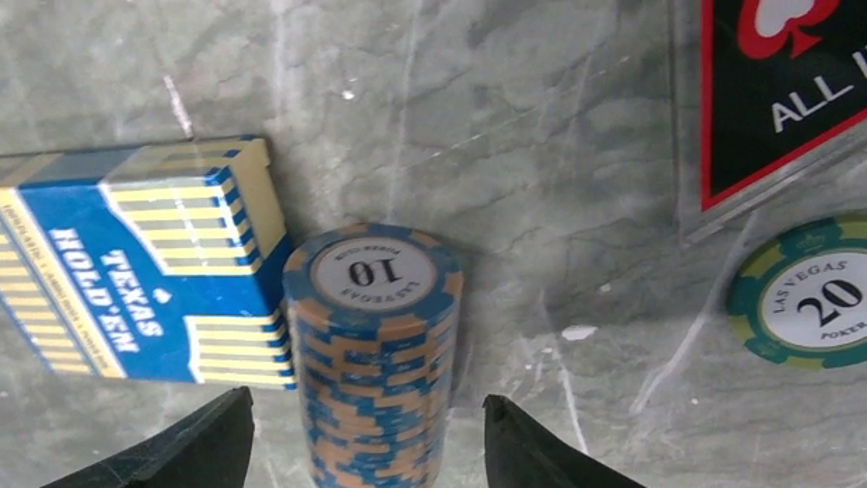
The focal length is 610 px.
Fingertips to the blue-yellow card box seen at (118, 261), what's the distance?
[A] 7.2 cm
[B] 10.9 cm
[C] 16.3 cm
[A] 7.2 cm

How far ahead of your fingertips is the green chip seen at (836, 290), counting only the way the gripper faces?
0.9 cm

What's the lateral misalignment of the green chip seen at (836, 290) relative to the jaws?
[A] left by 10.3 cm
[B] right by 10.3 cm
[B] right by 10.3 cm

